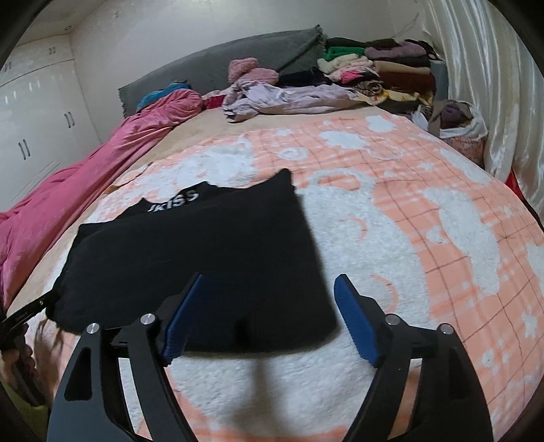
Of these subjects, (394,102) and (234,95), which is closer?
(234,95)

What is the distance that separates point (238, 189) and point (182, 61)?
6.816ft

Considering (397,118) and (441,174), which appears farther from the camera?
(397,118)

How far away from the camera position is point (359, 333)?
0.250 ft

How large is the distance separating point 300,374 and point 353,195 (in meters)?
0.22

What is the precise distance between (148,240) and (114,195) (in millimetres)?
411

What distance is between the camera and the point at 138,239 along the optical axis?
0.819 ft

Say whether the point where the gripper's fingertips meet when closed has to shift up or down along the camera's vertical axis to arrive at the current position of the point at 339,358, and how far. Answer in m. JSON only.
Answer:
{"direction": "down", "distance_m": 0.062}

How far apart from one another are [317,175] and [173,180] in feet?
1.05

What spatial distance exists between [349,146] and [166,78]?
2079mm

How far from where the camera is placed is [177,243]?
230 millimetres

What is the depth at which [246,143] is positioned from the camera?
0.50 meters

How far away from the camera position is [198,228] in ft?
0.79

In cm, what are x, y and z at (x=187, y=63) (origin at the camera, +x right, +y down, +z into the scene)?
(-80.8, -154.9, 145.1)

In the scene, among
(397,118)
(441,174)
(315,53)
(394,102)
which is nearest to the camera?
(441,174)

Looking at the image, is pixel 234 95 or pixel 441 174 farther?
pixel 234 95

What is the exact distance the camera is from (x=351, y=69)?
1125mm

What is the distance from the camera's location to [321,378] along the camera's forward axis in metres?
0.12

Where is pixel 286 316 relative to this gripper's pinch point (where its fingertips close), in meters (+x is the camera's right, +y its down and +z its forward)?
(0.011, 0.034, 0.018)

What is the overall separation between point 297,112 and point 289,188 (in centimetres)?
57.5

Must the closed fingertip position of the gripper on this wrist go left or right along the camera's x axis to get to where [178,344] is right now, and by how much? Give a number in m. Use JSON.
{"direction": "left", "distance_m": 0.038}

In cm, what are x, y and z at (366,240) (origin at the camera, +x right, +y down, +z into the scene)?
(9.9, 1.8, 20.0)

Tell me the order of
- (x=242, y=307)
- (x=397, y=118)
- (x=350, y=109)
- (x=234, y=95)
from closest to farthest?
(x=242, y=307) → (x=397, y=118) → (x=350, y=109) → (x=234, y=95)

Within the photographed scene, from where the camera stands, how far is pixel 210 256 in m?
0.21

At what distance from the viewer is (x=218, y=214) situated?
25.3cm

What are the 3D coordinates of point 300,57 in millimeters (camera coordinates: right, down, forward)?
(266, -1504, 1430)

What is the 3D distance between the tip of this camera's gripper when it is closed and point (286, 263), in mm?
55
